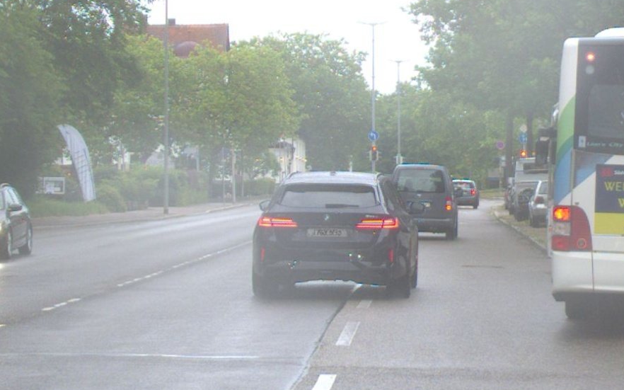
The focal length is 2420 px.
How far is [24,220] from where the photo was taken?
46665mm

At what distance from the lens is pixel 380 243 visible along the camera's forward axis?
2811 centimetres

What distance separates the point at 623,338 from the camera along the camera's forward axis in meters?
21.9

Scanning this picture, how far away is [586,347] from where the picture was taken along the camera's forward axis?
69.0 ft

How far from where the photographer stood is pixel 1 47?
79024 mm

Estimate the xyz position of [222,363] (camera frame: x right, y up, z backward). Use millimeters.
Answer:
(-693, -1294, -18749)

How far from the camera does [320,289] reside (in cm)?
2802

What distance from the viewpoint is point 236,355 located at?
19684 mm

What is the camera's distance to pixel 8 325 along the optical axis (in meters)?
23.0

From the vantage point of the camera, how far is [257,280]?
28.2 metres
